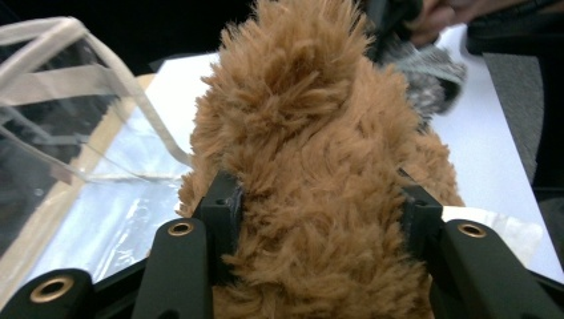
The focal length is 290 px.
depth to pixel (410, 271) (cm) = 8
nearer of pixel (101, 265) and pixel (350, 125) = pixel (350, 125)
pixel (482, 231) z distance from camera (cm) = 7
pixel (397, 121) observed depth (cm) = 9
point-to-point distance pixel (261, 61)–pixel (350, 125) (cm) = 3
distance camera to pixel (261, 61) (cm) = 9
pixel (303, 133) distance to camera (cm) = 9
